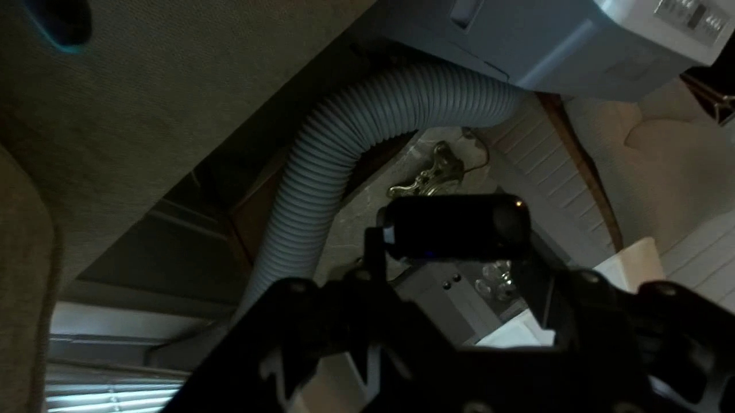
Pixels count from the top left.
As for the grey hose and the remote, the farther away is the grey hose.
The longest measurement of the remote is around 5.3 cm.
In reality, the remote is 2.4 cm wide.
